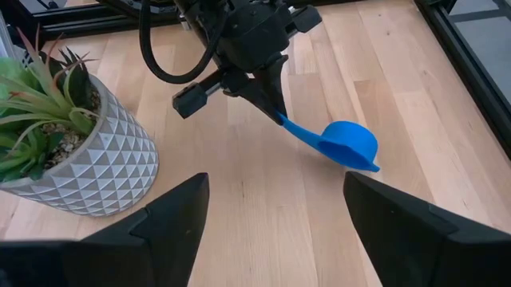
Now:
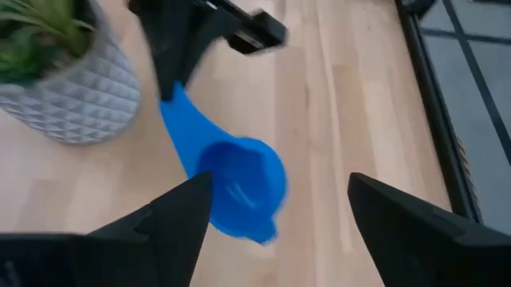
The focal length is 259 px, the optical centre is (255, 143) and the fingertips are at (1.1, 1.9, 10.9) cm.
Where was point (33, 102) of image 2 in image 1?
[46, 189]
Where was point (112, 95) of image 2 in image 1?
[126, 164]
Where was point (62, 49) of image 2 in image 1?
[68, 134]
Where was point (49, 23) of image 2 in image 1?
[52, 114]
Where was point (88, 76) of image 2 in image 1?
[95, 153]
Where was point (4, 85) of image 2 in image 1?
[15, 180]
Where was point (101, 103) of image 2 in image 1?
[114, 175]
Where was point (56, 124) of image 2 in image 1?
[76, 204]
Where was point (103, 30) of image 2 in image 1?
[104, 105]
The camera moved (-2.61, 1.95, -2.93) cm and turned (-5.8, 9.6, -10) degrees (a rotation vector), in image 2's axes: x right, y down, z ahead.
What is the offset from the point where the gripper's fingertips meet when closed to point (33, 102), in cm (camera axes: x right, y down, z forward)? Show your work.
In image 1: (46, 189)
Lens distortion: small
Corrected for the turn = (46, 189) rotated by (5.8, -9.6, 10) degrees = (-39, 121)
Parallax in x = -39 - 33 = -72 px
Pixels from centre = -39 - 255 = -294 px
Depth = (focal length × move right - pixels from centre × move ahead) / parallax = (259 × (-2.61) - (-294) × (-2.93)) / (-72) = (-675.99 - 861.42) / (-72) = -1537.41 / (-72) = 21.4 cm
Right of the camera ≈ -18.6 cm
Down from the camera ≈ -3.5 cm
From the fingertips = (right, down, depth) - fingertips = (-18.6, -3.5, 21.4) - (1.1, 1.9, 10.9) = (-19.7, -5.4, 10.5) cm
Between the fingers? no
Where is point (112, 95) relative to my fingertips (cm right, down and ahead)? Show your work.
In image 1: (126, 164)
Lens distortion: small
Corrected for the turn = (126, 164) rotated by (5.8, -9.6, 10) degrees = (67, 109)
Parallax in x = 67 - 112 = -45 px
Pixels from centre = 67 - 255 = -188 px
Depth = (focal length × move right - pixels from centre × move ahead) / parallax = (259 × (-2.61) - (-188) × (-2.93)) / (-45) = (-675.99 - 550.84) / (-45) = -1226.83 / (-45) = 27.3 cm
Right of the camera = (x - centre x) × depth / focal length = (112 - 255) × 27.3 / 259 = -15.1 cm
Down from the camera = (y - centre y) × depth / focal length = (95 - 143) × 27.3 / 259 = -5.1 cm
From the fingertips = (right, down, depth) - fingertips = (-15.1, -5.1, 27.3) - (1.1, 1.9, 10.9) = (-16.2, -7.0, 16.4) cm
Between the fingers? no
